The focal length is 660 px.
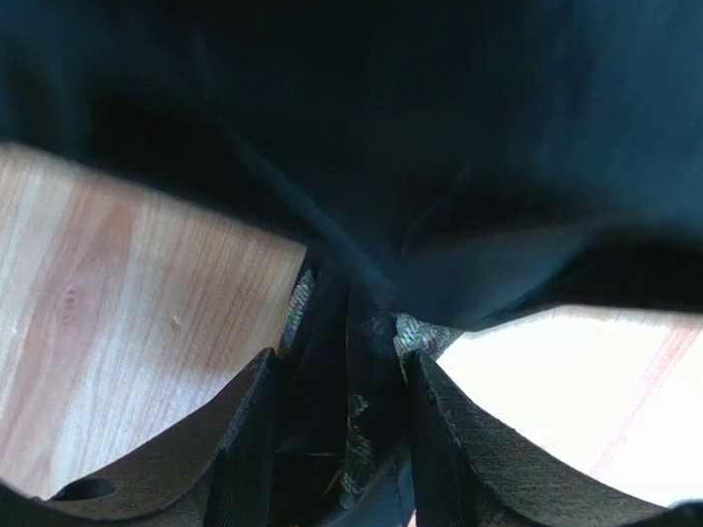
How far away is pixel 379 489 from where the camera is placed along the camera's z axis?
129 mm

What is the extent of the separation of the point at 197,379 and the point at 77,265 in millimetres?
37

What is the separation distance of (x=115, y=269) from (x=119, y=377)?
2.6 centimetres

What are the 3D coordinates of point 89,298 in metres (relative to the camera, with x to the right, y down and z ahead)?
(-0.057, 0.008, 0.142)

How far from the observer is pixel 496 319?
100 mm

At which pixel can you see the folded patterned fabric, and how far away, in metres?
(347, 412), 0.131 metres

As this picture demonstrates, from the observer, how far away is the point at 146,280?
0.143 meters

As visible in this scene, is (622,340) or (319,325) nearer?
(319,325)

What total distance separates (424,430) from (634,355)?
77 mm

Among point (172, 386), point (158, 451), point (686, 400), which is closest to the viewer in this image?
point (158, 451)

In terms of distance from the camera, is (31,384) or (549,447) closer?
(31,384)

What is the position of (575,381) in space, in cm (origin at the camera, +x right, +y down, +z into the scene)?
(5.7, 3.0, 16.5)

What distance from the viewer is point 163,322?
0.146 meters

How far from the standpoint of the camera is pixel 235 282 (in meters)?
0.146

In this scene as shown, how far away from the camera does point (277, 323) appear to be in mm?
150

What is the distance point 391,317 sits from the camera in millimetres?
132

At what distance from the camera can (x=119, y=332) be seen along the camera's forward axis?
0.146 metres

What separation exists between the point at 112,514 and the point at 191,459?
2.6cm
